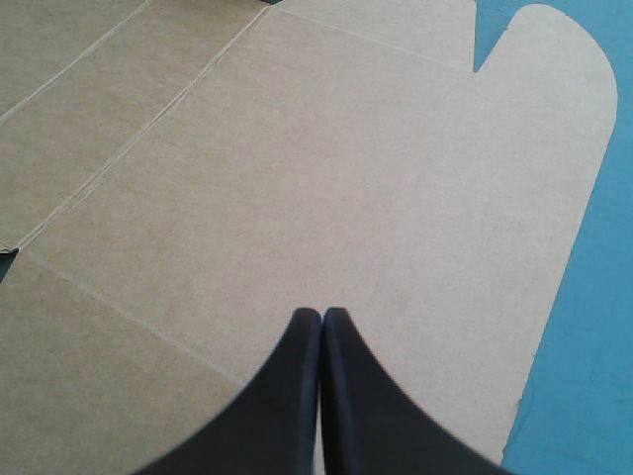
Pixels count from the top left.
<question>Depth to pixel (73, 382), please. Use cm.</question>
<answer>24.8 centimeters</answer>
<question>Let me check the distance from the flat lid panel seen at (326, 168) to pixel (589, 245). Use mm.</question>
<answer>164 millimeters</answer>
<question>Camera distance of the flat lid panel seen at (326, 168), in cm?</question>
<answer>32.2 centimeters</answer>
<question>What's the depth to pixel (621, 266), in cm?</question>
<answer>28.2 centimeters</answer>
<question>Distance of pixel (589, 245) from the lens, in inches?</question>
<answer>11.4 inches</answer>
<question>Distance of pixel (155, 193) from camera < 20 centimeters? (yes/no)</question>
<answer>no</answer>
